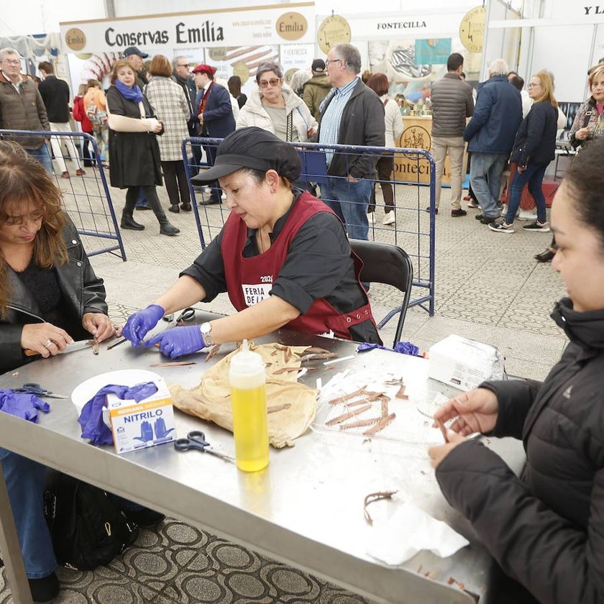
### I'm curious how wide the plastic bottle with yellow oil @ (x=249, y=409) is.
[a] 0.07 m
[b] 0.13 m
a

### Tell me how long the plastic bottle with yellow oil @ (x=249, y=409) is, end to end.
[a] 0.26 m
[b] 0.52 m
a

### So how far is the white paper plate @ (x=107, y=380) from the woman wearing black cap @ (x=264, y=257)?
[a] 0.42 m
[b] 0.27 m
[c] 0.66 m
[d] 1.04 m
c

